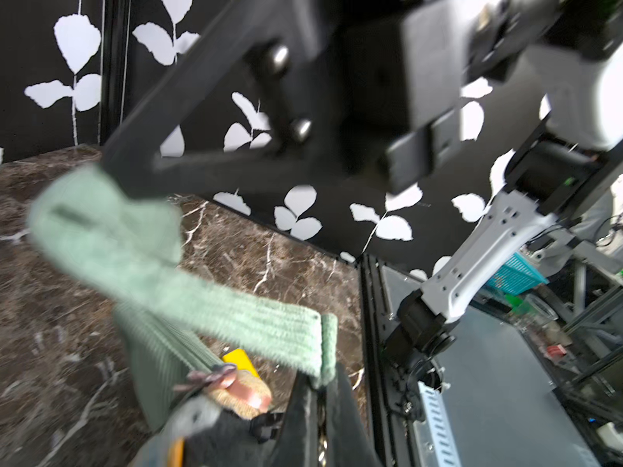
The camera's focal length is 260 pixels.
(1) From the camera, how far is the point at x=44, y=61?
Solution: approximately 19.0 in
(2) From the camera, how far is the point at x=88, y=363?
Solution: approximately 12.4 in
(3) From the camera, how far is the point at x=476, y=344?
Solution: approximately 26.0 in
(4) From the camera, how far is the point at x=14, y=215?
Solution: approximately 16.4 in
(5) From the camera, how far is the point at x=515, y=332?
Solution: approximately 31.3 in
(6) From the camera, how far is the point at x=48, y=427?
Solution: approximately 10.4 in
